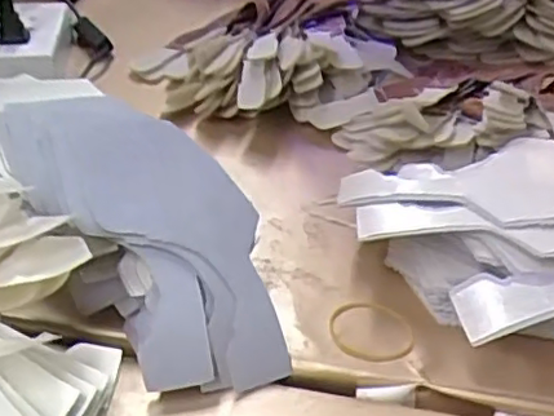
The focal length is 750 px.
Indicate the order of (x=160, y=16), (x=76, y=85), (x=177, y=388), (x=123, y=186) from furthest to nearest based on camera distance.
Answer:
(x=160, y=16), (x=76, y=85), (x=123, y=186), (x=177, y=388)

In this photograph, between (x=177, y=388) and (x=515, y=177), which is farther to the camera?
(x=515, y=177)

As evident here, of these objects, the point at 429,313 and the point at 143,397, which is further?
the point at 429,313

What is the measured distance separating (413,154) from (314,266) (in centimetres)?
10.9

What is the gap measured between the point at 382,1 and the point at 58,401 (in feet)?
1.632

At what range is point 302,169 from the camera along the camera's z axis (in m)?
0.552

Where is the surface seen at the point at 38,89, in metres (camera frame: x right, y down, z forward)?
(-0.155, -0.077, 0.491)

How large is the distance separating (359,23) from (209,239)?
36.0 centimetres

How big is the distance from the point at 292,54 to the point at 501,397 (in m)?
0.319

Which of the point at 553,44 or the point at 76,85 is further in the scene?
the point at 553,44

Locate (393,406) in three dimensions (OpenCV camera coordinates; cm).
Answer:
(6.1, 10.4, 39.3)

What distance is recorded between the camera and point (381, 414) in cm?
39.0

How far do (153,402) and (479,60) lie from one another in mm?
460

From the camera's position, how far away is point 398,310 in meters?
0.436

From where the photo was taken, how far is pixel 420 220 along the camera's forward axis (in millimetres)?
421

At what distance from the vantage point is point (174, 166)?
451 millimetres

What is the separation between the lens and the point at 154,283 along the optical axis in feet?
1.324

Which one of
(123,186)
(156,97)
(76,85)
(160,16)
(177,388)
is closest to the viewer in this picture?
(177,388)

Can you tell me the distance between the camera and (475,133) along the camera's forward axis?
0.501 m

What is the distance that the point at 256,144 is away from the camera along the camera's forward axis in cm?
58.3

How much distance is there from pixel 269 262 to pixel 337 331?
0.231 ft

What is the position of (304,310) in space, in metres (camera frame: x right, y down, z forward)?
(0.016, 0.060, 0.436)

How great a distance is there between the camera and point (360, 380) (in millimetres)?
404
